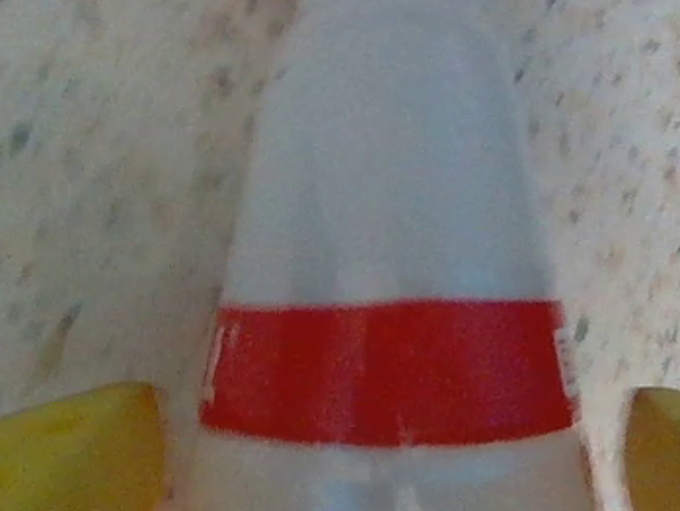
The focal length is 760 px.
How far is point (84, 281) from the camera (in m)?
0.104
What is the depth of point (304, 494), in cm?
7.8
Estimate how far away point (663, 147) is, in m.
0.147
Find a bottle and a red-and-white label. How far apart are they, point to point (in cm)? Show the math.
Bottle: at (390, 465), depth ≈ 7.7 cm
Red-and-white label: at (439, 371), depth ≈ 7.9 cm
Difference across the image ≈ 1.0 cm
Depth difference = 7.9 − 7.7 = 0.2 cm
Distance = √(difference across the image² + depth difference²) = √(1.0² + 0.2²) = 1.0 cm
